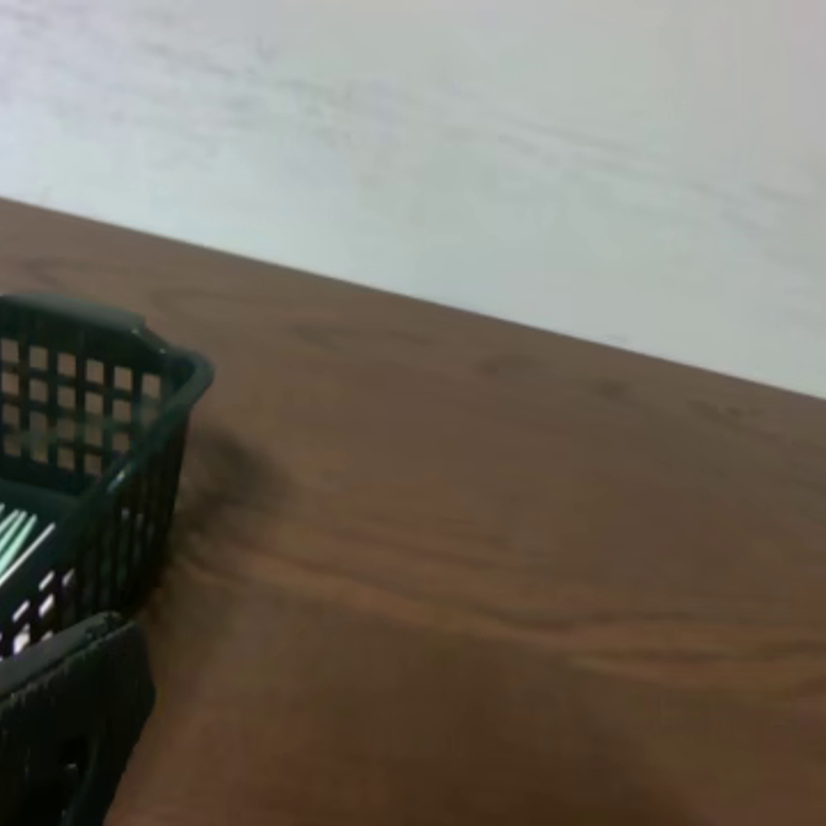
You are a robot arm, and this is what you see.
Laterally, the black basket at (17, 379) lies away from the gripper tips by 0.207 m to the left.
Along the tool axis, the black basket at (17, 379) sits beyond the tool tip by 0.223 m.
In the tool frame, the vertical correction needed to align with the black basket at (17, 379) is 0.050 m down.
